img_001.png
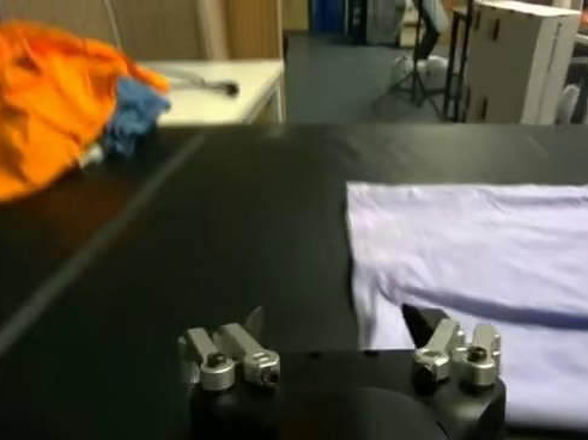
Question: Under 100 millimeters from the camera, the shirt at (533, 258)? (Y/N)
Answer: N.

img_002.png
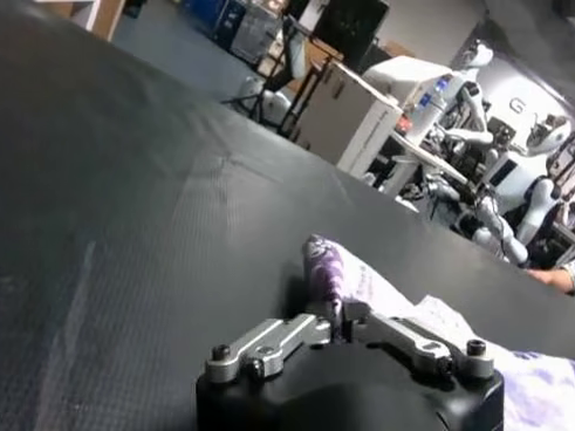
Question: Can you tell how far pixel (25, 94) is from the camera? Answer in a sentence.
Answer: Pixel (25, 94) appears at a camera distance of 356 millimeters.

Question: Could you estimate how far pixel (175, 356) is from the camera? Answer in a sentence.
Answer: From the lens, pixel (175, 356) is about 194 millimeters away.

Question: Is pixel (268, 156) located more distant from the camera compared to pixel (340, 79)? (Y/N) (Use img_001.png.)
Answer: N.

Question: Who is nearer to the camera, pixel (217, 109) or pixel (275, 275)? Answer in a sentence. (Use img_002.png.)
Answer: Looking at pixel (217, 109) and pixel (275, 275), what sits nearer the lens is pixel (275, 275).

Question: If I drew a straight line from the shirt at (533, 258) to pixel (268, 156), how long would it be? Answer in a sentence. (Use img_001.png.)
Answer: The Euclidean distance from the shirt at (533, 258) to pixel (268, 156) measures 329 millimeters.

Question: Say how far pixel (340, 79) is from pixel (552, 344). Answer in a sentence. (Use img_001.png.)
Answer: Pixel (340, 79) and pixel (552, 344) are 3916 millimeters apart.

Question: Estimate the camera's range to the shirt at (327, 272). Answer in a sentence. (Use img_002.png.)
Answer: Along the camera's viewing axis, the shirt at (327, 272) is 271 millimeters out.

